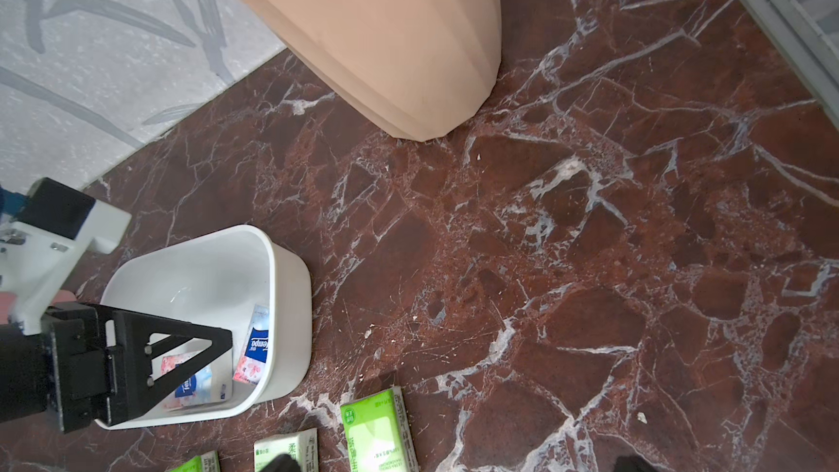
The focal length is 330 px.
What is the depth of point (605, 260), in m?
0.271
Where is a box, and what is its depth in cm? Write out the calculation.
Position in the image: (384, 466)
Opposite edges: (348, 451), (411, 437)
Size in the image = √((411 − 348)² + (451 − 437)²) = 65 px
True size ≈ 5.3 cm
Distance = focal length × true size / size in the image = 330 × 5.3 / 65 = 26.9 cm
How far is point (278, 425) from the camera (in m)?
0.338
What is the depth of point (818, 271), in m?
0.227
